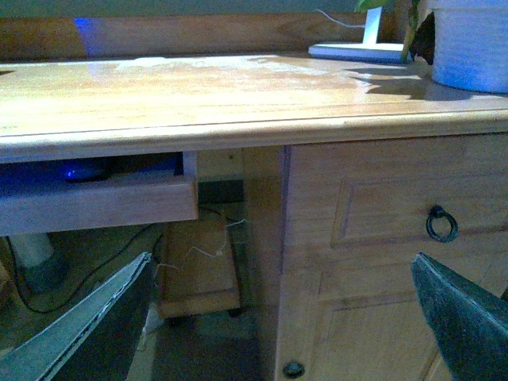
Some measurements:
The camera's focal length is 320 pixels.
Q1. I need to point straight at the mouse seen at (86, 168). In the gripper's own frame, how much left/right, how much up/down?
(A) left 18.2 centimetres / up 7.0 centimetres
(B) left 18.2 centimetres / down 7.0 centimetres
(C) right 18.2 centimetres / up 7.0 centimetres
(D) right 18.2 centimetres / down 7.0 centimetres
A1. B

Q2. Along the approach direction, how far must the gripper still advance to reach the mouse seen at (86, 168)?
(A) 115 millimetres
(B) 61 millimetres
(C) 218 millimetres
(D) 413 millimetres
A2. C

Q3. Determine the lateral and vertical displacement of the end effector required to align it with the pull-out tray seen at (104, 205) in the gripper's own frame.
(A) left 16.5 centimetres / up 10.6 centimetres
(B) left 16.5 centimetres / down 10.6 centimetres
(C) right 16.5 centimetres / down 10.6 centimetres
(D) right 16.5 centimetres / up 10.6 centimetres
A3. B

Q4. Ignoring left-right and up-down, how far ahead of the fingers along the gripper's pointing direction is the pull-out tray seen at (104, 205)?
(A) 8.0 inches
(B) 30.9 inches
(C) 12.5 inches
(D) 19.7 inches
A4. A

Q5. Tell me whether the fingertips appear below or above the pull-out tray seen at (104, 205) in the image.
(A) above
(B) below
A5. B

